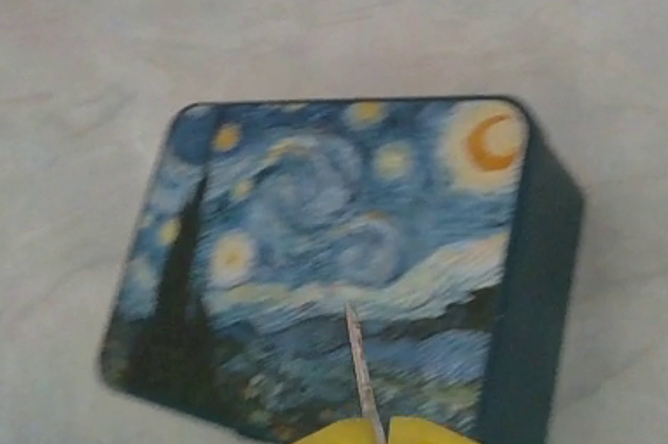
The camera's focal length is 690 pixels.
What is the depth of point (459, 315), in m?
0.21
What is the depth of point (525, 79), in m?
0.32
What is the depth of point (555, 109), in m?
0.30
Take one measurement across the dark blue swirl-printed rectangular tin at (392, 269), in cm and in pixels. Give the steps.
Real span ≈ 18.4 cm
Opposite edges: (131, 247), (568, 285)
Span in the image = sqrt((568 - 131)^2 + (285 - 247)^2) = 439 px
